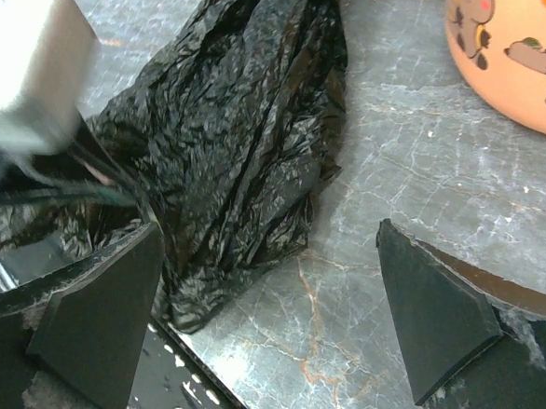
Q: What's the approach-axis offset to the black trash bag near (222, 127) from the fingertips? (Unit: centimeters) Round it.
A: About 12 centimeters.
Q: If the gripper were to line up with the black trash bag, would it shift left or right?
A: Left.
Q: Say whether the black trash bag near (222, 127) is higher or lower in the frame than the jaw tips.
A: Higher.
